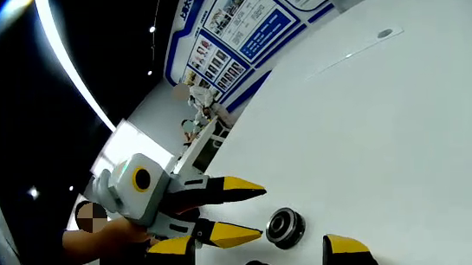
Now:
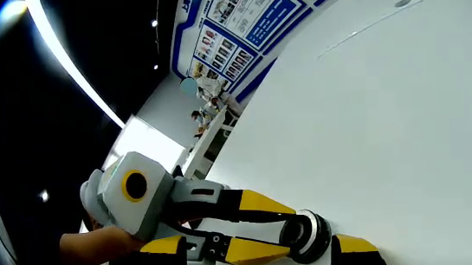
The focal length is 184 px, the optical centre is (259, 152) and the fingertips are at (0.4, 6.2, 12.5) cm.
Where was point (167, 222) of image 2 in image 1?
[165, 212]
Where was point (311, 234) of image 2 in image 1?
[289, 226]
